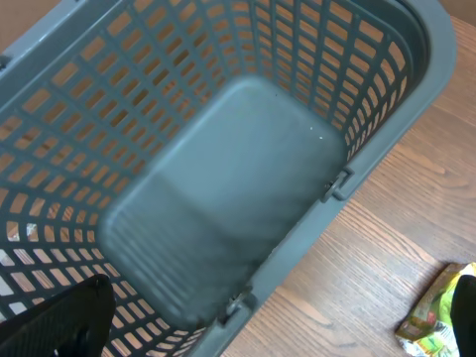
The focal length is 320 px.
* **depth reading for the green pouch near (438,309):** 39 cm
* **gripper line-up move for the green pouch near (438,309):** right by 20 cm, down by 24 cm
